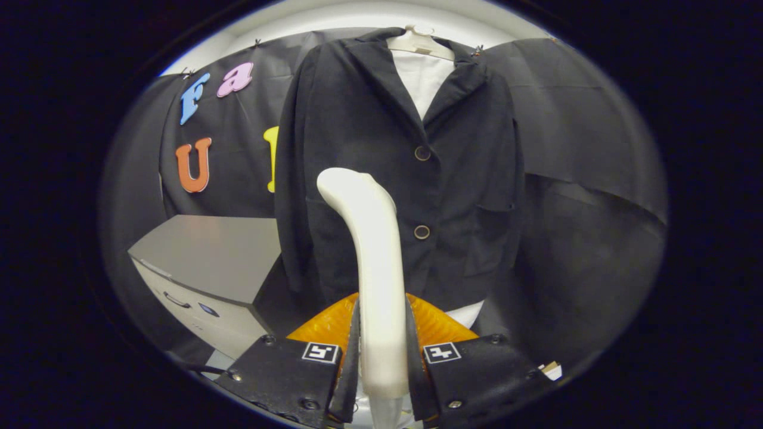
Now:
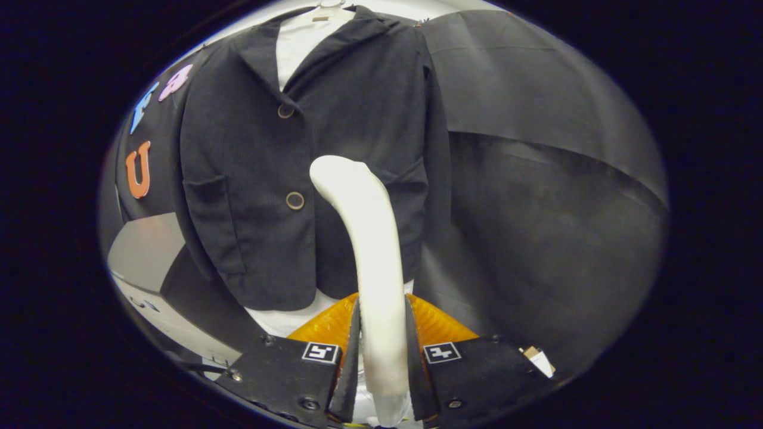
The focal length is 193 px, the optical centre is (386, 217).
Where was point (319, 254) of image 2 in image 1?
[427, 276]
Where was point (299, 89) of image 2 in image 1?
[432, 134]
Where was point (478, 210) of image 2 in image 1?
[534, 242]
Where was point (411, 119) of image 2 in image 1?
[506, 170]
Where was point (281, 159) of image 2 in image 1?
[416, 197]
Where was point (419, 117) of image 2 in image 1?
[511, 168]
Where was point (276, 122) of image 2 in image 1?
[412, 162]
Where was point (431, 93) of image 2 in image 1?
[518, 145]
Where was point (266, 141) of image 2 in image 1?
[404, 178]
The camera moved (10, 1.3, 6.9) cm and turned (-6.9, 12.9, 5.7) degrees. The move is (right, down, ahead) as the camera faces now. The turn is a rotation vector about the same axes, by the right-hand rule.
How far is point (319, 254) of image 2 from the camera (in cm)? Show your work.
Same point in image 1: (427, 276)
Lens distortion: too large to triangulate
Depth: about 25.2 cm
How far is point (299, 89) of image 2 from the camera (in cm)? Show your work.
Same point in image 1: (432, 134)
Lens distortion: too large to triangulate
Depth: about 16.1 cm
